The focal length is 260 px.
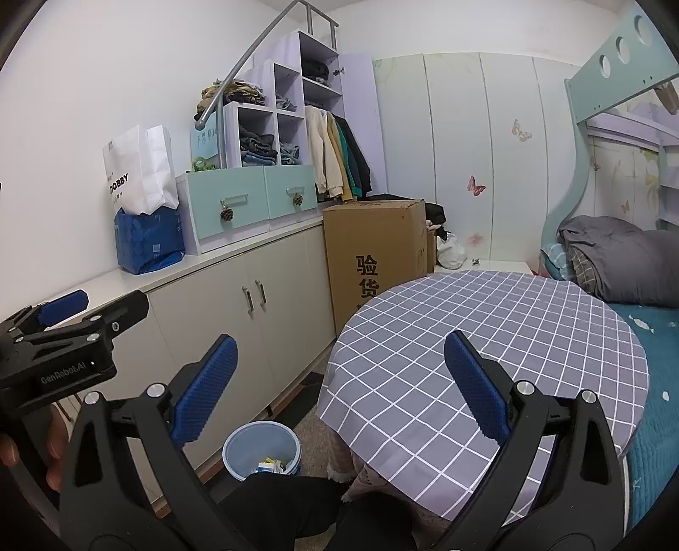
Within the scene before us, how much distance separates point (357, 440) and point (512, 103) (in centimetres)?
189.9

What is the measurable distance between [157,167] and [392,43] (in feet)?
5.785

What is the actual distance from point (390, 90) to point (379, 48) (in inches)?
15.29

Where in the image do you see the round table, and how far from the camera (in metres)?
[488, 330], 0.372 metres

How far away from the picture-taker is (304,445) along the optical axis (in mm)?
863

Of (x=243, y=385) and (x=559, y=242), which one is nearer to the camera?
(x=243, y=385)

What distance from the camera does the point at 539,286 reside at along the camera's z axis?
1.564 ft

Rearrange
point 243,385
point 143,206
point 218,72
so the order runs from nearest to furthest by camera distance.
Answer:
point 143,206 → point 243,385 → point 218,72

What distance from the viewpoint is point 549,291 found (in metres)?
0.448

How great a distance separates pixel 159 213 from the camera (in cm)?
69.9

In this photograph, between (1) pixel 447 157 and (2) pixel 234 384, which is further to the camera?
(1) pixel 447 157

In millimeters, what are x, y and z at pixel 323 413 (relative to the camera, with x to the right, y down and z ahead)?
(-22, 193, 292)

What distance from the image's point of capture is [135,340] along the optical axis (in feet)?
1.717

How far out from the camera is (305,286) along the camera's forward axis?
4.006 feet

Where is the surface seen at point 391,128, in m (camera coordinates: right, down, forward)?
(0.349, -0.922, 1.632)

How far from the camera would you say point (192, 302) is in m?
0.703

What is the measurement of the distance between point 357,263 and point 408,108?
1.154 m

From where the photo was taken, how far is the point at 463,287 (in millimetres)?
543
